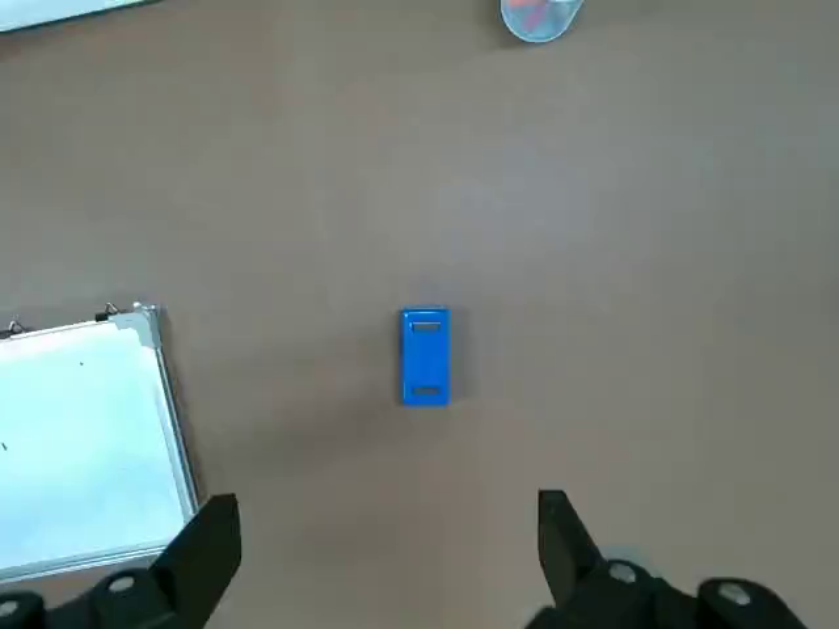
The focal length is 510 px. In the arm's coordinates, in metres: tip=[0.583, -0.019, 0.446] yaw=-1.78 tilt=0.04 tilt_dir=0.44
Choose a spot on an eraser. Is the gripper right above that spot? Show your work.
Eraser: pixel (422, 355)
Where the gripper would land: (424, 336)
Error right in the image: about -0.002 m
Error up in the image: about -0.022 m
Image right, in the arm's axes = (cos(yaw), sin(yaw)) = (cos(-1.78), sin(-1.78)) = (-0.208, -0.978)
Image up, in the arm's axes = (-sin(yaw), cos(yaw)) = (0.978, -0.208)
Move = error right * image right + error up * image up = -0.002 * (-0.208, -0.978) + (-0.022) * (0.978, -0.208) = (-0.021, 0.007) m
Goal = tip + move = (0.583, -0.019) + (-0.021, 0.007) = (0.562, -0.012) m
Length of the move = sqrt((-0.021)^2 + 0.007^2) = 0.022 m
Lined up (within 0.02 m)? 0.022 >= 0.02, so no
